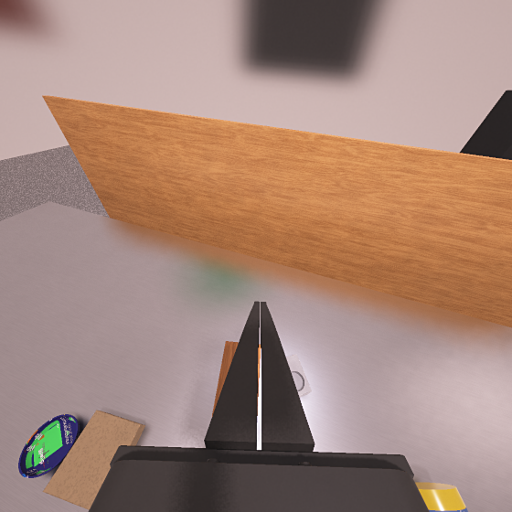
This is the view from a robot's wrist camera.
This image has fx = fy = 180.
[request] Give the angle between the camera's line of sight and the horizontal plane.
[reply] 44 degrees.
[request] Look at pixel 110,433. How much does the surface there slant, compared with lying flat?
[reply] 0 degrees.
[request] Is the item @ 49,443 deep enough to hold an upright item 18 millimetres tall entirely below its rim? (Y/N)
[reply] N.
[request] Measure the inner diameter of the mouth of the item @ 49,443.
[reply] 60 millimetres.
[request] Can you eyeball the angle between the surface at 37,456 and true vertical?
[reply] 89 degrees.
